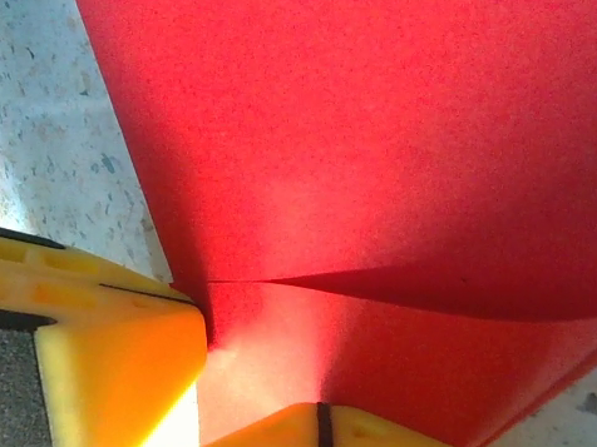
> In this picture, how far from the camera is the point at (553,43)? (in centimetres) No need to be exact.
5 cm from the camera.
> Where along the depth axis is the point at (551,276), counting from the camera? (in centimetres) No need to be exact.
The camera is 6 cm from the point at (551,276).
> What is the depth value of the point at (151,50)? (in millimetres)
It's about 91 mm away.
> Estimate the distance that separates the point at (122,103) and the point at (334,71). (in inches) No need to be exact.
Roughly 2 in.
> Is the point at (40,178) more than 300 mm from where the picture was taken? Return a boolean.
False
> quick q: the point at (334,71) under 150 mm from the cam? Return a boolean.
True
